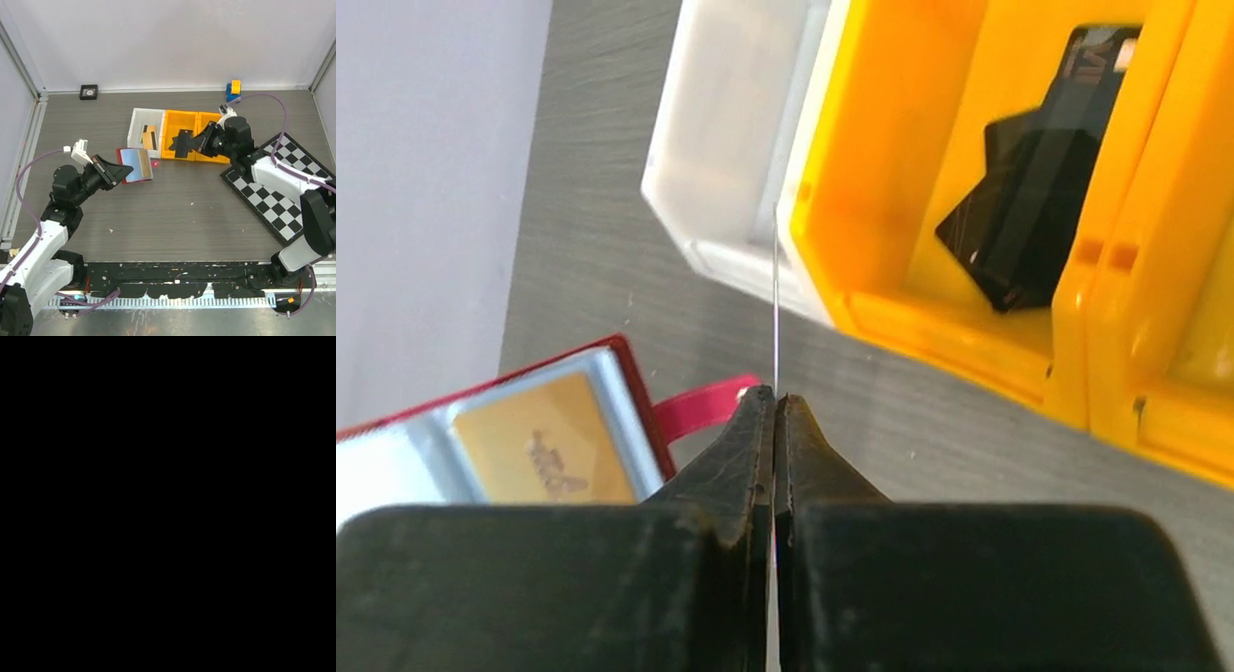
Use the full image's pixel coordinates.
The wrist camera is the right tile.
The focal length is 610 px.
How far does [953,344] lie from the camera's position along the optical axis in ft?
0.769

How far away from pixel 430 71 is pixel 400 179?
11.3cm

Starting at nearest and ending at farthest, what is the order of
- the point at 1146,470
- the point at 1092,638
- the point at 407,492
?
the point at 1092,638 → the point at 1146,470 → the point at 407,492

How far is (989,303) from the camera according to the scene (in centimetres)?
26.6

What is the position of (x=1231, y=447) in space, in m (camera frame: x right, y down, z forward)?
(0.125, 0.031, 0.168)

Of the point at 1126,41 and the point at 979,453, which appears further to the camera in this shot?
the point at 979,453

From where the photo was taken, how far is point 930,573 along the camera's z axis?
0.032 m

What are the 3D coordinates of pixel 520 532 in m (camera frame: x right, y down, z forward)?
(-0.015, 0.011, 0.034)

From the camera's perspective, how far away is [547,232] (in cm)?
59.4

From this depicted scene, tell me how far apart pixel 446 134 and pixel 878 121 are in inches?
22.04

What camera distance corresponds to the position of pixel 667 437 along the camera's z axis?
279mm

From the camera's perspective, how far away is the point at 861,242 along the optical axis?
0.267 metres

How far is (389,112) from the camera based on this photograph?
59.5 centimetres

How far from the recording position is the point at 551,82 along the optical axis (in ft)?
1.994

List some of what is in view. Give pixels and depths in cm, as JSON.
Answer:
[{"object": "tan credit card", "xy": [557, 445], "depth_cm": 25.5}]

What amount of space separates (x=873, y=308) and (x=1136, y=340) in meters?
0.107

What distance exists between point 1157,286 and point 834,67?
14.3 centimetres
